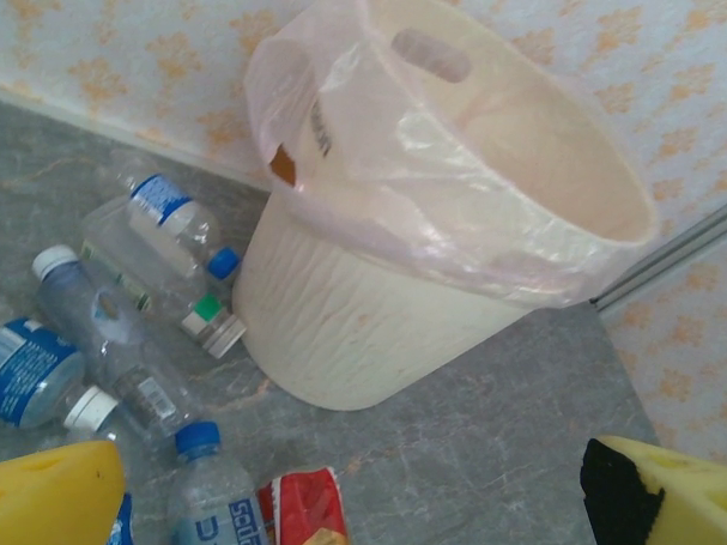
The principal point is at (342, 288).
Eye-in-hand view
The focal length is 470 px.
Express the location of the red snack packet relative to the camera as a 3D vector in centimetres, with the axes being x forward, y left, z up.

(33.6, 2.6, -17.1)

